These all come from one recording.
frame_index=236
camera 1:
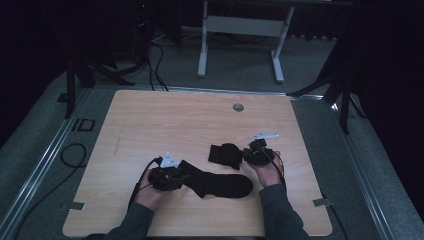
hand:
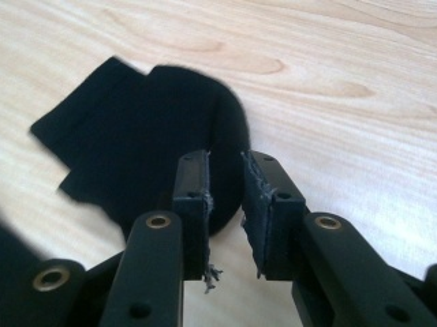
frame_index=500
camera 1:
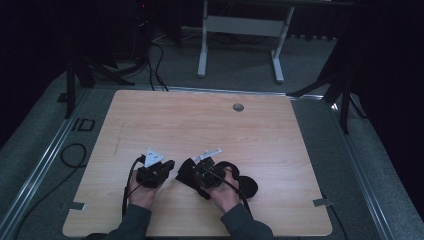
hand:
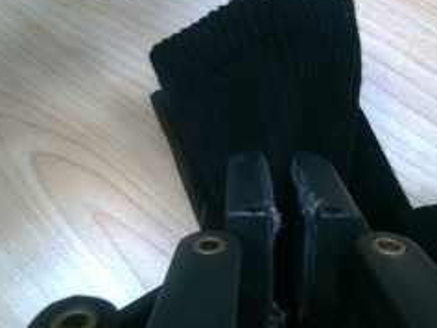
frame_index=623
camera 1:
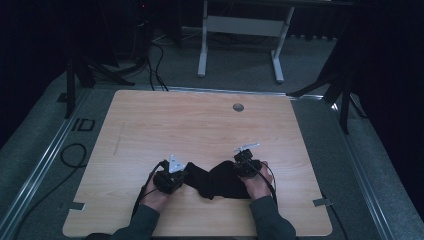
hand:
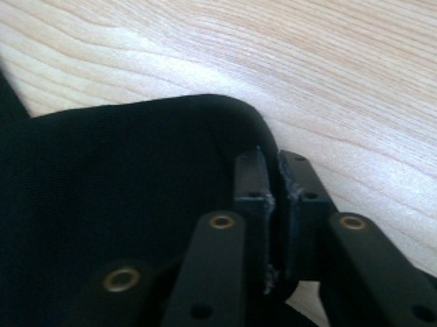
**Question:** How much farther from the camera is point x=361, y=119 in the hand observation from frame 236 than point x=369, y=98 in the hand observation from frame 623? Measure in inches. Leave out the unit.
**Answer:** 1.8

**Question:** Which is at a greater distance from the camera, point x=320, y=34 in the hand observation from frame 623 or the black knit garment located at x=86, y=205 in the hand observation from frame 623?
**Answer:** point x=320, y=34 in the hand observation from frame 623

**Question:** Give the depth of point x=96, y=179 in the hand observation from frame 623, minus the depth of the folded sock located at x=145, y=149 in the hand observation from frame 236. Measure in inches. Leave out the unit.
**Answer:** -2.6

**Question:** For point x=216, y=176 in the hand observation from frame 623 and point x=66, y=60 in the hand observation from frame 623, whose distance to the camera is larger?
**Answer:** point x=66, y=60 in the hand observation from frame 623

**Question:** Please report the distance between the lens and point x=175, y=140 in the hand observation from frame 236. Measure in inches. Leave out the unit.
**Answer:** 6.6

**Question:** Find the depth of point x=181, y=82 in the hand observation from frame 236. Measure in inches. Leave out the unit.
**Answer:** 7.0

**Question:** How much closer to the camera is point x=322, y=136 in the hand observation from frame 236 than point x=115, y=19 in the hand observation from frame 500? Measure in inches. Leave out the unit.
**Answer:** 1.0

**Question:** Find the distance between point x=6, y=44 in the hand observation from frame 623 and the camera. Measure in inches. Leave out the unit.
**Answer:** 5.5

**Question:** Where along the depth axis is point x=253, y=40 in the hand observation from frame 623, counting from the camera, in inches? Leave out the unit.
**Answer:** 5.1

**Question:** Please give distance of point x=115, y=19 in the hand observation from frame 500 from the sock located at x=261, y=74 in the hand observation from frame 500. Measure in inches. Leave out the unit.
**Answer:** 4.2

